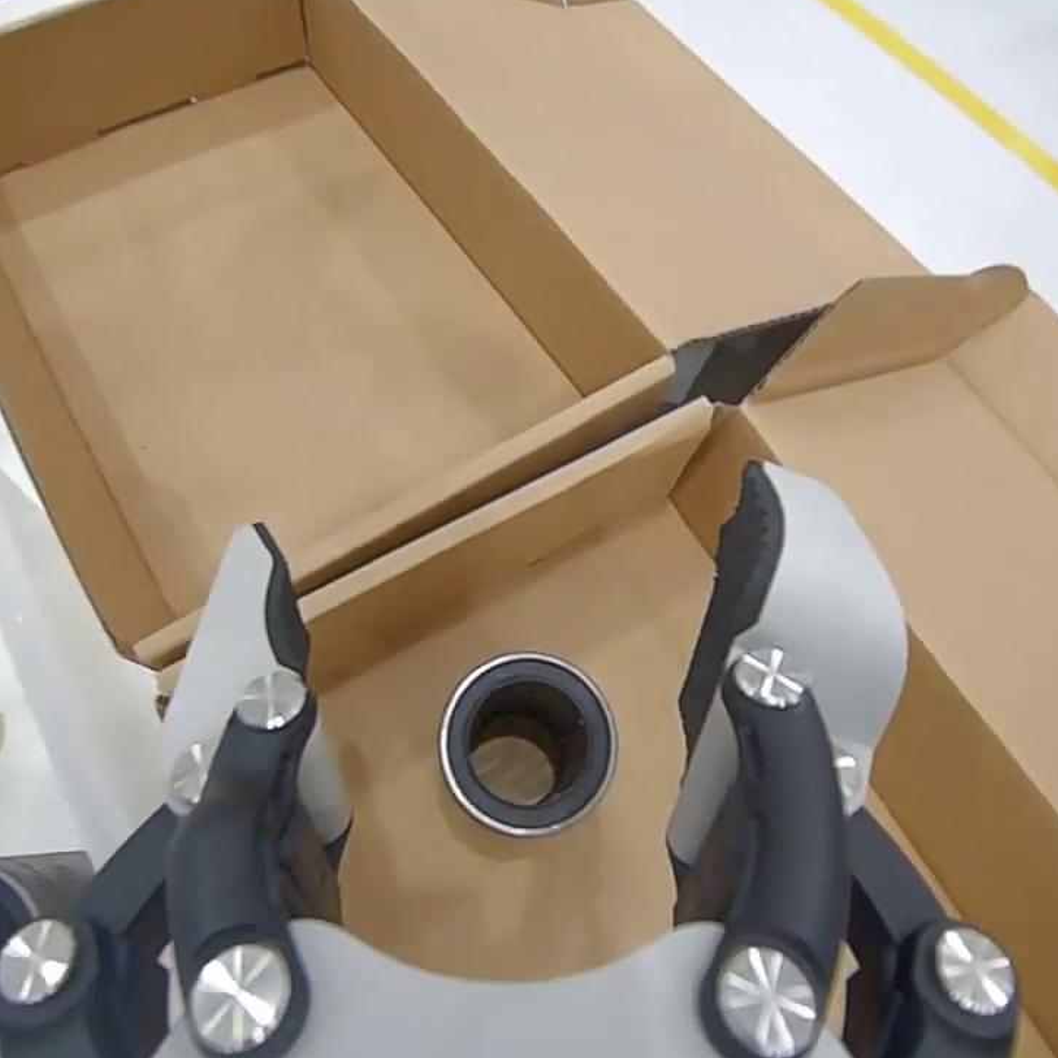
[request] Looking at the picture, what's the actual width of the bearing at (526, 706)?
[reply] ~50 mm
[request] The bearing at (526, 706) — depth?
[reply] ~229 mm
